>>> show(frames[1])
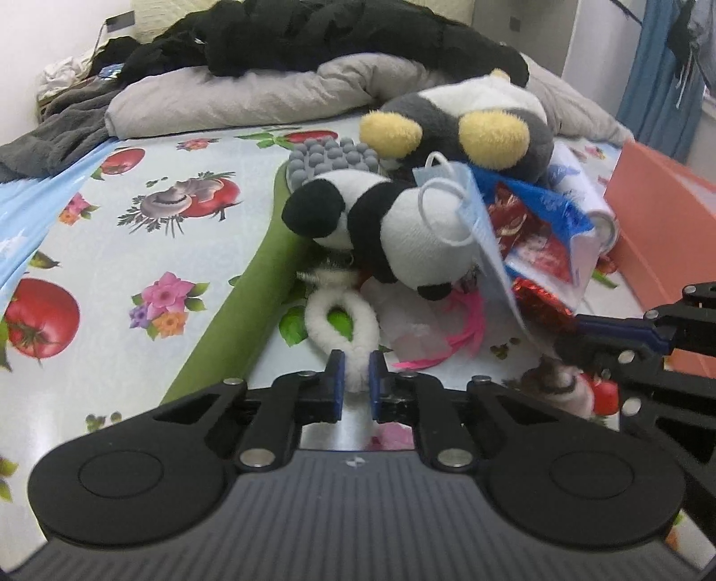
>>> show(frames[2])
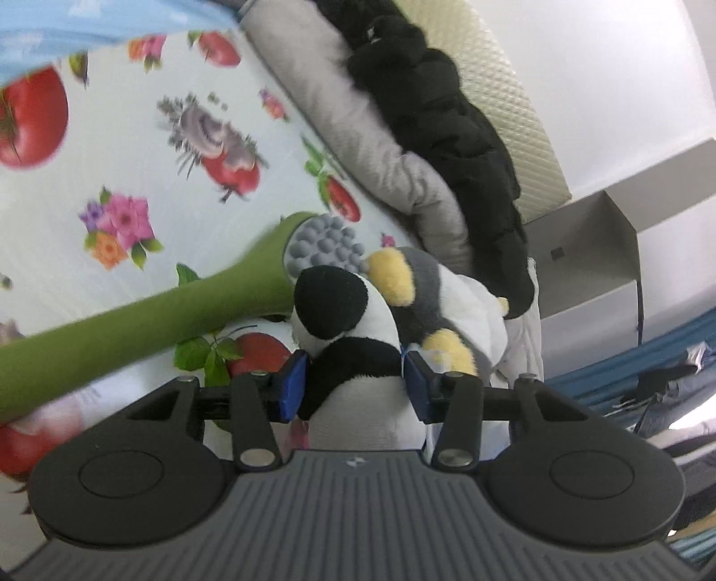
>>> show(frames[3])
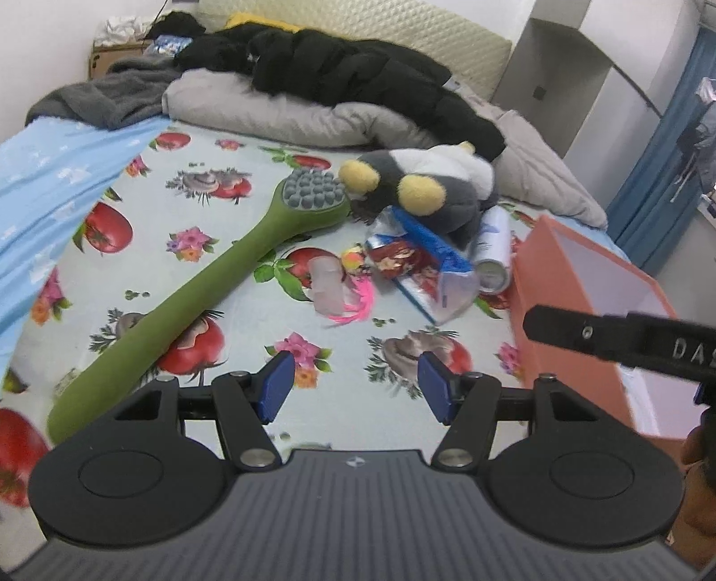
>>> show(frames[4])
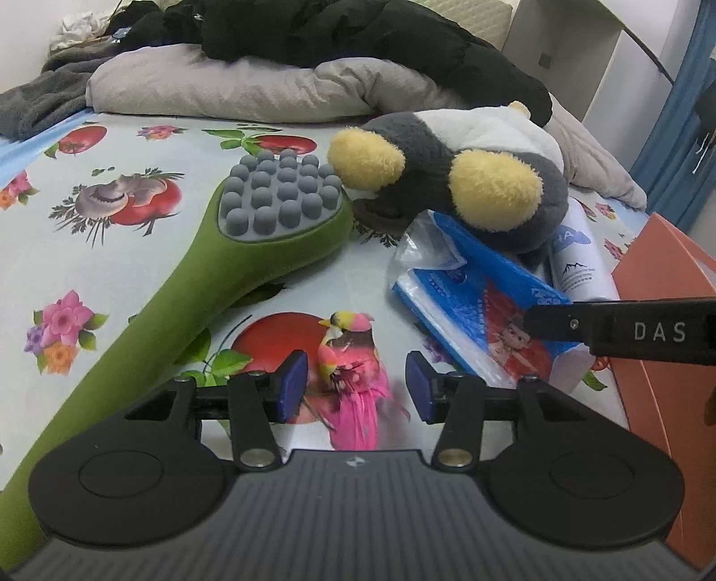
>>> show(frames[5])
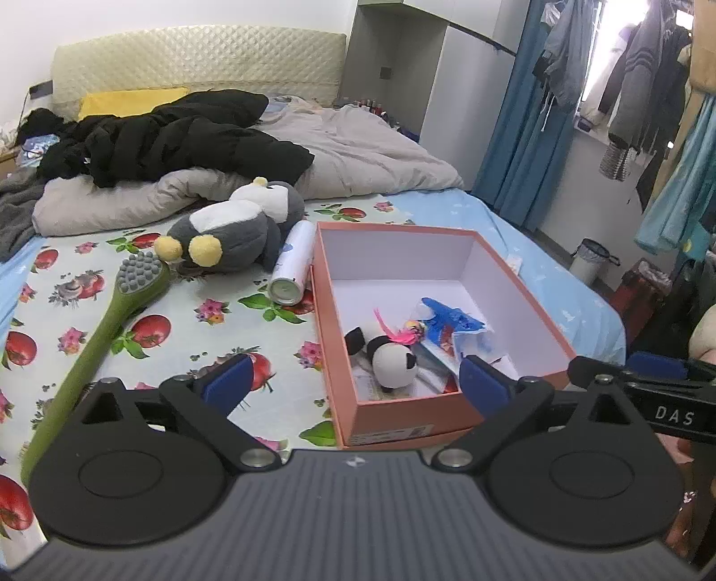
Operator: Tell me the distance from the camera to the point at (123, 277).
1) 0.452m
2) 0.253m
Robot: 1)
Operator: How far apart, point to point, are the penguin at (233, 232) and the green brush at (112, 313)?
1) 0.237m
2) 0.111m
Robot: 1)
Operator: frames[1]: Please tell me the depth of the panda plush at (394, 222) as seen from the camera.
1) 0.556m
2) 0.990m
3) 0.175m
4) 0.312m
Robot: 3)
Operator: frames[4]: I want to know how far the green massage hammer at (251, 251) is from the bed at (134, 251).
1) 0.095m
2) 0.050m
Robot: 1)
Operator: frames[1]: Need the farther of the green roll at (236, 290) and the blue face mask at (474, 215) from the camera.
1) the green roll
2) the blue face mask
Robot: 1)
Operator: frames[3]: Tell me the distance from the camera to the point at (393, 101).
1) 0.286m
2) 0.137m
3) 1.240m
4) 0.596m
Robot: 4)
